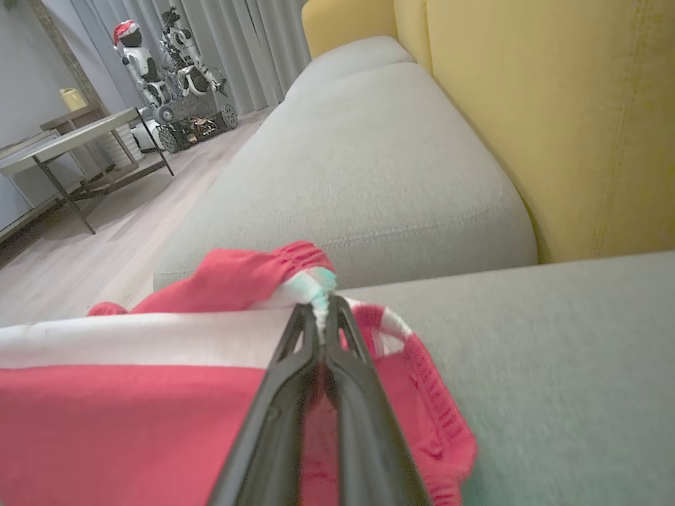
**Question:** How far off is the garment near (79, 414) from whoever took this picture?
**Answer:** ~0.12 meters

**Question:** Pick the farther one: the low table near (79, 141) or the surface at (194, 91).
**Answer:** the surface at (194, 91)

**Question:** The surface at (232, 64) is it farther from camera than the surface at (182, 178)? Reply YES or NO.
**Answer:** YES

**Question:** Need depth of the surface at (76, 113) from the camera.
**Answer:** ~2.41 meters

**Question:** How far is the surface at (114, 225) from where the picture was taken?
**Answer:** ~1.81 meters

